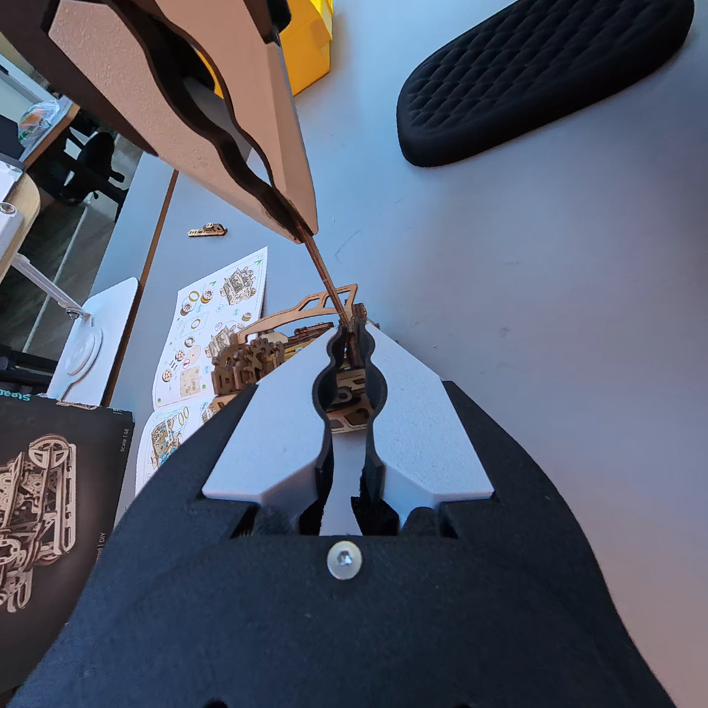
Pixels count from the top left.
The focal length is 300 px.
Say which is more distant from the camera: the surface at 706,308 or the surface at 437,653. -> the surface at 706,308
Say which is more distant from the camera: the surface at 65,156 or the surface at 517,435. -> the surface at 65,156
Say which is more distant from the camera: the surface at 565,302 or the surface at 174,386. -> the surface at 174,386
